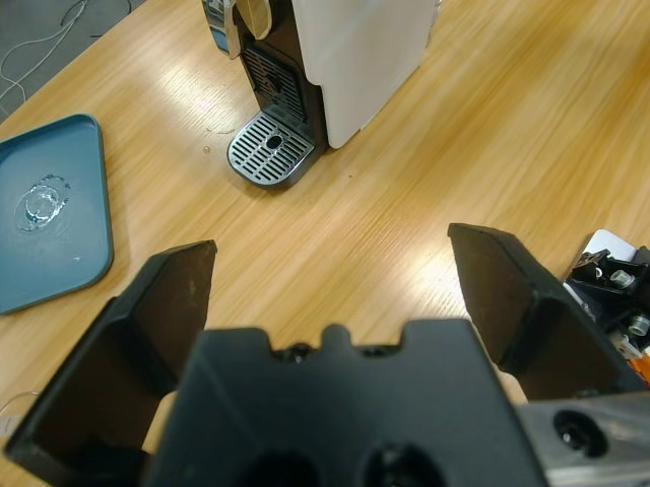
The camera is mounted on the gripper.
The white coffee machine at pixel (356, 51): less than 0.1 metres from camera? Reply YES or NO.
NO
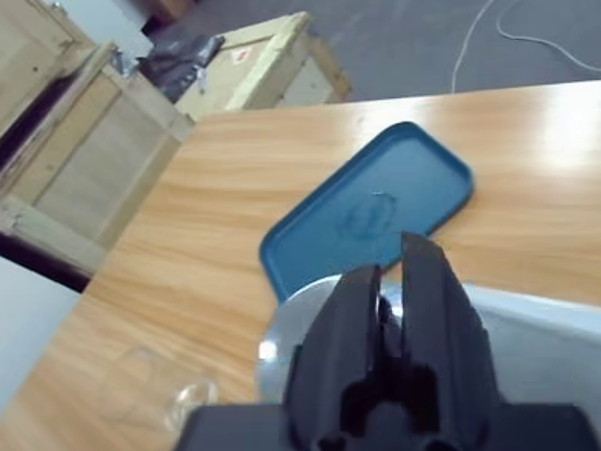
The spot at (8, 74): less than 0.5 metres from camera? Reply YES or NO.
NO
